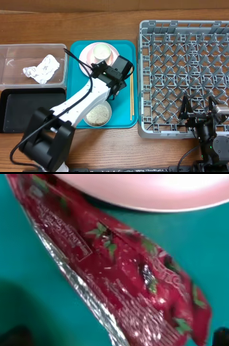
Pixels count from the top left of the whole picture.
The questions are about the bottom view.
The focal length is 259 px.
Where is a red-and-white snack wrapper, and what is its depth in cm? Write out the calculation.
Pixel: (116, 290)
Endpoints: (64, 275), (131, 228)
Size in the image = √((131 − 64)² + (275 − 228)²) = 82 px
Real size ≈ 4.1 cm
Distance from the camera = focal length × real size / size in the image = 259 × 4.1 / 82 = 12.9 cm
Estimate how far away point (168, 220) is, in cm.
15.0
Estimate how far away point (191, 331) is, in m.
0.131
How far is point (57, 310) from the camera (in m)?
0.146
